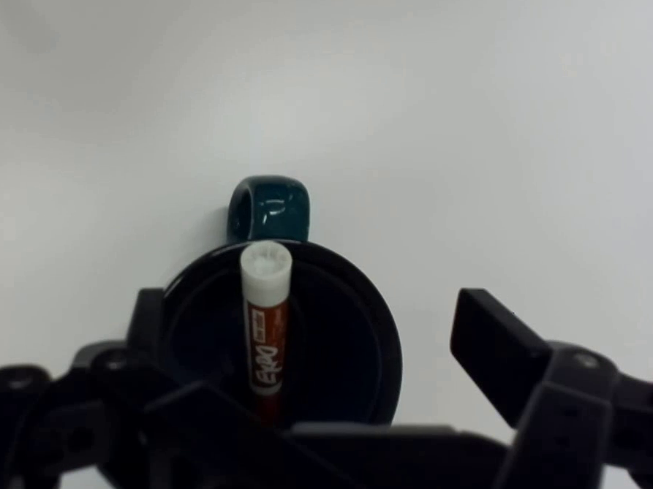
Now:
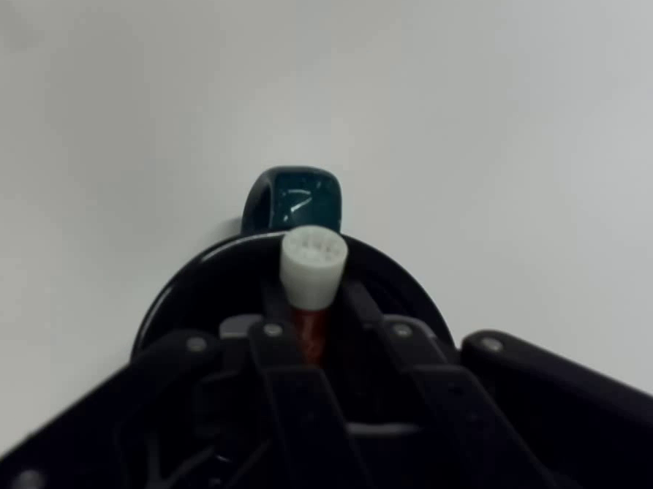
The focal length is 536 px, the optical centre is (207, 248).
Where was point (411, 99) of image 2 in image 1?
[388, 91]
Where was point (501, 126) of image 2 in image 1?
[467, 116]
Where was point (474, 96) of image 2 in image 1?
[445, 88]
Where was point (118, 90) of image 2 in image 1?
[127, 88]
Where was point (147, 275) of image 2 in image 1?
[157, 254]
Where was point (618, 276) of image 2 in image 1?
[560, 247]
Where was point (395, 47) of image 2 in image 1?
[376, 43]
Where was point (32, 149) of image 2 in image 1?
[53, 144]
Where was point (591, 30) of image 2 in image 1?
[553, 23]
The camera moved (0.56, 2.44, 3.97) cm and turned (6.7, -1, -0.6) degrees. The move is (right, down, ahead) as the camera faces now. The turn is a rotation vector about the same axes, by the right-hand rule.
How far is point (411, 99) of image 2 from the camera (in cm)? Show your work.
In image 1: (388, 91)
Lens distortion: small
Without the rotation = (388, 91) rotated by (-6.7, 1, 0.6) degrees = (395, 158)
Shift in y = 158 - 99 = 59 px
Pixels from centre = 158 - 248 = -90 px
Depth = (focal length * move down - pixels from centre * move ahead) / shift = (536 * 2.44 - (-90) * 3.97) / 59 = (1307.84 - (-357.3)) / 59 = 1665.14 / 59 = 28.2 cm
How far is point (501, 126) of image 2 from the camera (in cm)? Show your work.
In image 1: (467, 116)
Lens distortion: small
Without the rotation = (467, 116) rotated by (-6.7, 1, 0.6) degrees = (474, 183)
Shift in y = 183 - 126 = 57 px
Pixels from centre = 183 - 248 = -65 px
Depth = (focal length * move down - pixels from centre * move ahead) / shift = (536 * 2.44 - (-65) * 3.97) / 57 = (1307.84 - (-258.05)) / 57 = 1565.89 / 57 = 27.5 cm
